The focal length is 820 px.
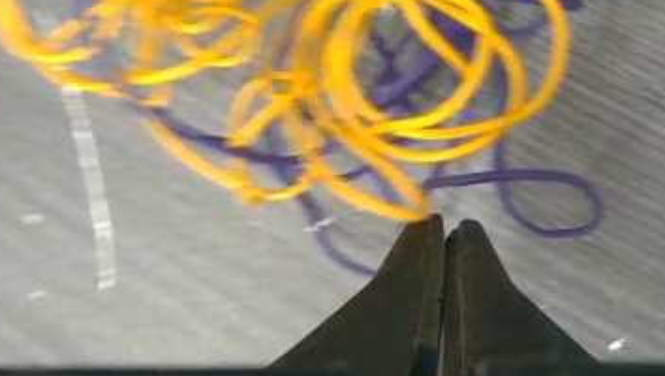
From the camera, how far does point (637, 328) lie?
0.182 meters

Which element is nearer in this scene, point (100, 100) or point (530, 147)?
point (530, 147)

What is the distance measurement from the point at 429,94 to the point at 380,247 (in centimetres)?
4.2

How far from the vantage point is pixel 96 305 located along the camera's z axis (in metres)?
0.251

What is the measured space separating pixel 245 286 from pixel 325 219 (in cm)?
3.2

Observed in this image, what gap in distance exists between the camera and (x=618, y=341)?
0.605ft

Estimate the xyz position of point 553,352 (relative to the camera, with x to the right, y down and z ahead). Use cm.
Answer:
(2.3, 1.7, 8.4)

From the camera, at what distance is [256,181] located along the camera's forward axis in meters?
0.217

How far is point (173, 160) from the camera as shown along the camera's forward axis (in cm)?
22.7

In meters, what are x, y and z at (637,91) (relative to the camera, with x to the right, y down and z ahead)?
(0.067, -0.021, 0.170)

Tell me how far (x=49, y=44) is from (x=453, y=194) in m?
0.121

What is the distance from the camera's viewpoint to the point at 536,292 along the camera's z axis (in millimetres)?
191

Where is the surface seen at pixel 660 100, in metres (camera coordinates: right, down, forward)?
(0.072, -0.019, 0.168)

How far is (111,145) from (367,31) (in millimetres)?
85

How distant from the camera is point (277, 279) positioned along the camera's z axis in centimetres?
22.2

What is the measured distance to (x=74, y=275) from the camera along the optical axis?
252 millimetres

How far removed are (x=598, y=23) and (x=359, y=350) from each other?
11.4 centimetres

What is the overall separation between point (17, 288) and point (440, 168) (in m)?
0.142

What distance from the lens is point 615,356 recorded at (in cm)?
18.6
